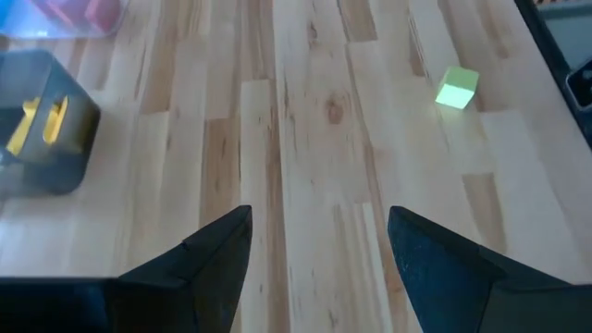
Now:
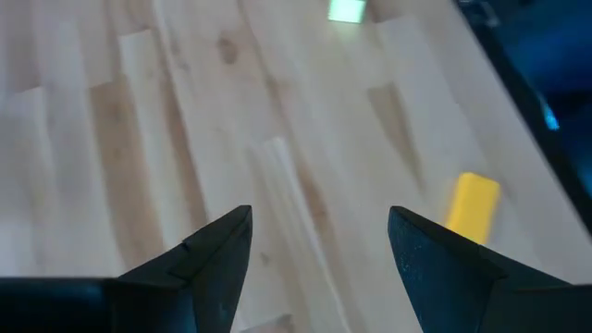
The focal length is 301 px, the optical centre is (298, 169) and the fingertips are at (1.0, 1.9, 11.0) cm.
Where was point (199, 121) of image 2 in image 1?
[295, 171]
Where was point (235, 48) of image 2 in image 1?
[340, 111]
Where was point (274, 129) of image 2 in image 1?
[363, 193]
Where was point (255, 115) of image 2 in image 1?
[348, 175]
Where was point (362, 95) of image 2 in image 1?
[456, 178]
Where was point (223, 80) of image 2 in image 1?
[324, 137]
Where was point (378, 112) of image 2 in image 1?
[472, 198]
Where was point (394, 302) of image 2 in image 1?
out of view
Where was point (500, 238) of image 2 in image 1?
out of view
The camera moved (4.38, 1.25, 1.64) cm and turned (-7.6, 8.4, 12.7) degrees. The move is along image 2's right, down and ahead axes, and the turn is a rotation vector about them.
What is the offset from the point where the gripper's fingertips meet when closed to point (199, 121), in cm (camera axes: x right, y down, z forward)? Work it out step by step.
In image 1: (295, 171)
Lens distortion: small
Corrected for the turn = (295, 171) rotated by (7.6, -8.4, -12.7) degrees = (247, 136)
Disparity in x = 247 - 199 = 48 px
Pixels from centre = 247 - 298 = -51 px
Depth = (focal length · move right - pixels from centre · move ahead) / disparity = (301 · 4.38 - (-51) · 1.64) / 48 = (1318.38 - (-83.64)) / 48 = 1402.02 / 48 = 29.2 cm
Right of the camera = (x - centre x) · depth / focal length = (199 - 298) · 29.2 / 301 = -9.6 cm
Down from the camera = (y - centre y) · depth / focal length = (121 - 169) · 29.2 / 301 = -4.7 cm
Offset = (right, down, depth) - fingertips = (-9.6, -4.7, 29.2) - (1.0, 1.9, 11.0) = (-10.6, -6.6, 18.2) cm
Between the fingers? no
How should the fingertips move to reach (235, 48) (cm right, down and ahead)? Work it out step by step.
In image 1: (340, 111)
Lens distortion: small
Corrected for the turn = (340, 111) rotated by (7.6, -8.4, -12.7) degrees = (278, 66)
Disparity in x = 278 - 235 = 43 px
Pixels from centre = 278 - 298 = -20 px
Depth = (focal length · move right - pixels from centre · move ahead) / disparity = (301 · 4.38 - (-20) · 1.64) / 43 = (1318.38 - (-32.8)) / 43 = 1351.18 / 43 = 31.4 cm
Right of the camera = (x - centre x) · depth / focal length = (235 - 298) · 31.4 / 301 = -6.6 cm
Down from the camera = (y - centre y) · depth / focal length = (48 - 169) · 31.4 / 301 = -12.6 cm
Offset = (right, down, depth) - fingertips = (-6.6, -12.6, 31.4) - (1.0, 1.9, 11.0) = (-7.6, -14.5, 20.4) cm
Between the fingers? no
